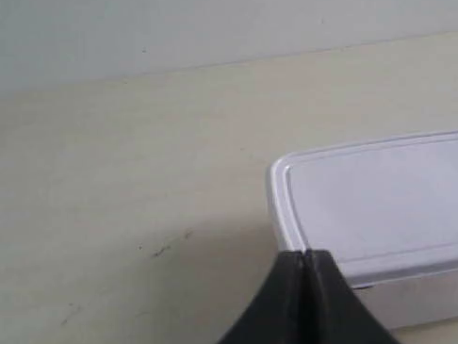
Would a 100 mm advance of the TCP along its approach vector fall short of the container near (437, 224)? Yep
Is the robot's tool lined up with the container near (437, 224), allowing 50 mm of error? Nope
